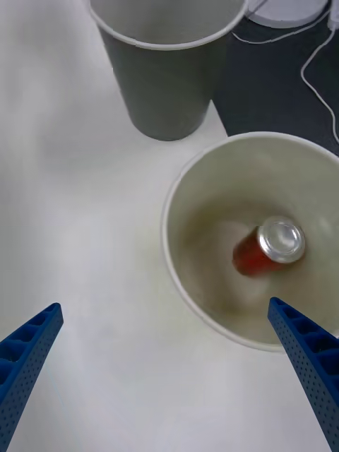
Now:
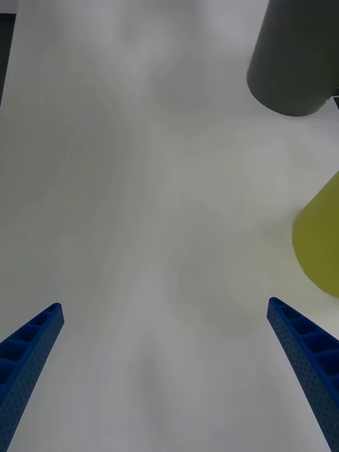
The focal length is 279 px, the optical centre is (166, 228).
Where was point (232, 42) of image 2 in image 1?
[110, 72]
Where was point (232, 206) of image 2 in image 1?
[123, 250]
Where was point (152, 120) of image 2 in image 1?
[45, 184]
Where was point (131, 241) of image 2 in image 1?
[43, 305]
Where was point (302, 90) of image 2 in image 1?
[167, 124]
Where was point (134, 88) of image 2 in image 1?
[25, 155]
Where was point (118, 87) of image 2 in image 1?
[10, 158]
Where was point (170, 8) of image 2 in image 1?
[46, 48]
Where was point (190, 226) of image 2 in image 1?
[89, 279]
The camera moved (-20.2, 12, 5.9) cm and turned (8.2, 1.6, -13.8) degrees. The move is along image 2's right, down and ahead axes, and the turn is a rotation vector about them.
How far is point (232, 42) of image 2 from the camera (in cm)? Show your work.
Same point in image 1: (110, 72)
Lens distortion: small
With the camera's turn undone = (110, 72) rotated by (-8.2, -1.6, 13.8) degrees = (138, 111)
Parallax in x = 138 - 232 = -94 px
Pixels from centre = 138 - 166 = -28 px
Depth = (focal length × move right - pixels from centre × move ahead) / parallax = (279 × (-20.2) - (-28) × 5.9) / (-94) = (-5635.8 - (-165.2)) / (-94) = -5470.6 / (-94) = 58.2 cm
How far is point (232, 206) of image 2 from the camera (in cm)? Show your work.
Same point in image 1: (123, 250)
Lens distortion: small
With the camera's turn undone = (123, 250) rotated by (-8.2, -1.6, 13.8) degrees = (105, 278)
Parallax in x = 105 - 232 = -127 px
Pixels from centre = 105 - 166 = -61 px
Depth = (focal length × move right - pixels from centre × move ahead) / parallax = (279 × (-20.2) - (-61) × 5.9) / (-127) = (-5635.8 - (-359.9)) / (-127) = -5275.9 / (-127) = 41.5 cm
